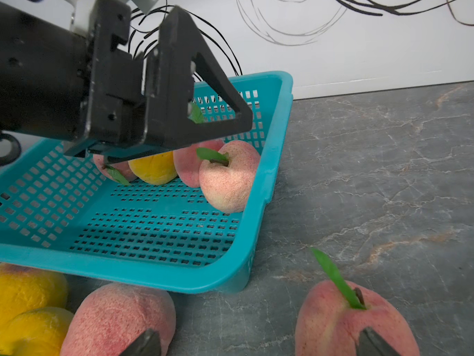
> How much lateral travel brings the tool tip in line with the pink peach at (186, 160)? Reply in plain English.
It's 9 cm left.
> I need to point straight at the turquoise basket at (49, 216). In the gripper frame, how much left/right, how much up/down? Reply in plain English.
Move 29 cm left and 10 cm down.
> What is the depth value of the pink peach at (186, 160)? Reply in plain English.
29 cm or so.
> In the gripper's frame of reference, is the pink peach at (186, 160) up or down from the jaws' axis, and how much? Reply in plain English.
Move the gripper 2 cm down.
